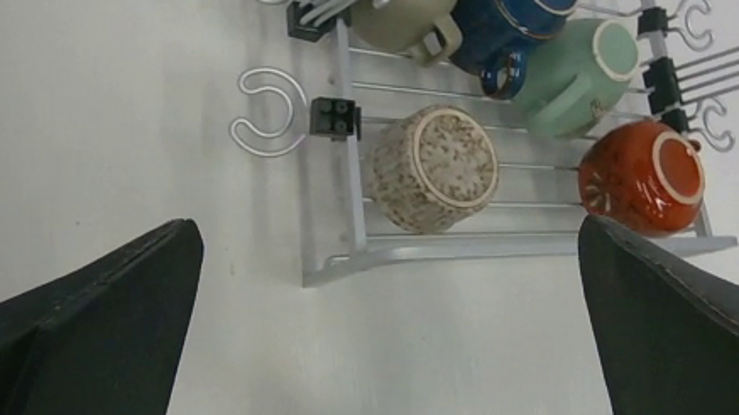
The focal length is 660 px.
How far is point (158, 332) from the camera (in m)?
0.124
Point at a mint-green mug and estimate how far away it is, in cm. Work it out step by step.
Pixel: (577, 75)
Edge pixels: (526, 125), (625, 26)
Apparent size = sqrt((625 - 526)^2 + (125 - 26)^2) = 140 px
True size: about 9.8 cm
Depth = focal length * true size / apparent size = 660 * 9.8 / 140 = 46.2 cm
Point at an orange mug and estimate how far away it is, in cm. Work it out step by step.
Pixel: (641, 175)
Edge pixels: (588, 153), (703, 198)
Apparent size = sqrt((703 - 588)^2 + (198 - 153)^2) = 123 px
True size: about 8.0 cm
Depth = focal length * true size / apparent size = 660 * 8.0 / 123 = 42.9 cm
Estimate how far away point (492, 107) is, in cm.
51.4
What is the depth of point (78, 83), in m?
0.365
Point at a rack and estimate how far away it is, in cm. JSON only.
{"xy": [333, 256], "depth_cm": 38.2}
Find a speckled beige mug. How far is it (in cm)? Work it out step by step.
Pixel: (433, 166)
Edge pixels: (373, 199), (489, 141)
Apparent size = sqrt((489 - 373)^2 + (199 - 141)^2) = 130 px
True size: about 7.6 cm
Depth = focal length * true size / apparent size = 660 * 7.6 / 130 = 38.6 cm
